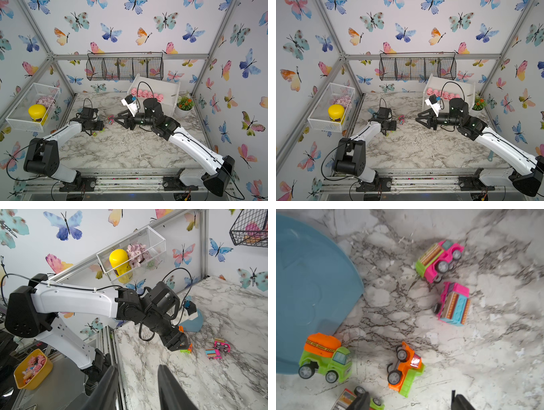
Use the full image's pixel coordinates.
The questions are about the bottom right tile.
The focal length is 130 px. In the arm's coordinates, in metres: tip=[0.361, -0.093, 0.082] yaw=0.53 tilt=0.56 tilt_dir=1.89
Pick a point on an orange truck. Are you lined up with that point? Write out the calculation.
Orange truck: at (404, 369)
Going straight down, the gripper lands at: (403, 378)
Gap right in the image: about 0.001 m
Gap up in the image: about 0.009 m
Image right, in the arm's axes = (cos(yaw), sin(yaw)) = (cos(0.53), sin(0.53)) = (0.863, 0.506)
Image up, in the arm's axes = (-sin(yaw), cos(yaw)) = (-0.506, 0.863)
Move = gap right * image right + gap up * image up = 0.001 * (0.863, 0.506) + 0.009 * (-0.506, 0.863) = (-0.004, 0.008) m
New position = tip + move = (0.361, -0.093) + (-0.004, 0.008) = (0.357, -0.085) m
Length of the move = sqrt((-0.004)^2 + 0.008^2) = 0.009 m
Lined up (within 0.02 m)? 0.009 < 0.02, so yes
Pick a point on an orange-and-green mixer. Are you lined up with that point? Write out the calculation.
Orange-and-green mixer: at (325, 358)
Going straight down, the gripper lands at: (403, 378)
Gap right in the image: about -0.079 m
Gap up in the image: about 0.022 m
Image right, in the arm's axes = (cos(yaw), sin(yaw)) = (cos(0.53), sin(0.53)) = (0.863, 0.506)
Image up, in the arm's axes = (-sin(yaw), cos(yaw)) = (-0.506, 0.863)
Move = gap right * image right + gap up * image up = -0.079 * (0.863, 0.506) + 0.022 * (-0.506, 0.863) = (-0.079, -0.021) m
New position = tip + move = (0.361, -0.093) + (-0.079, -0.021) = (0.282, -0.114) m
Length of the move = sqrt((-0.079)^2 + (-0.021)^2) = 0.082 m
Lined up (within 0.02 m)? 0.082 >= 0.02, so no
